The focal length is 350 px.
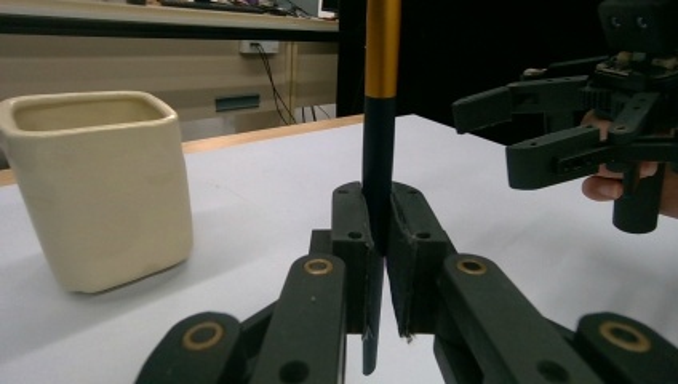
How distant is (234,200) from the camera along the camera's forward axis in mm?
335

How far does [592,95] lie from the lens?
0.676ft

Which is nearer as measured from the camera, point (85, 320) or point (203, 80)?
point (85, 320)

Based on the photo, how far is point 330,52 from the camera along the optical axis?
176.0cm

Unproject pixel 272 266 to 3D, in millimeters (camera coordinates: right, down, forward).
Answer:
(-50, 55, 258)

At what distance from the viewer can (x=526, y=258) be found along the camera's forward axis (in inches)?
11.56

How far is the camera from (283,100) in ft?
5.606

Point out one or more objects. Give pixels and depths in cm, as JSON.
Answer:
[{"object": "brush", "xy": [379, 120], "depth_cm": 7.8}]

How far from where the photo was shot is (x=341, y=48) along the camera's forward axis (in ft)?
4.778

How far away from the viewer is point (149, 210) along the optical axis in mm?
210

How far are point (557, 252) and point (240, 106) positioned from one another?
149.6 centimetres

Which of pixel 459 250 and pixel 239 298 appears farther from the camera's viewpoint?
pixel 459 250

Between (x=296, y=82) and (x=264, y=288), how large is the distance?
63.04 inches

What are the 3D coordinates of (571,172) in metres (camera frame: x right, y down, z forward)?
(0.108, -0.009, 0.160)

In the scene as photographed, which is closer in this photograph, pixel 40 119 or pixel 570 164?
pixel 570 164

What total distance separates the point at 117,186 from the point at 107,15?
1.190 metres

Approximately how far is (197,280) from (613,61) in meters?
0.296

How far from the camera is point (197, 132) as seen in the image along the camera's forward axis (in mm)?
1669
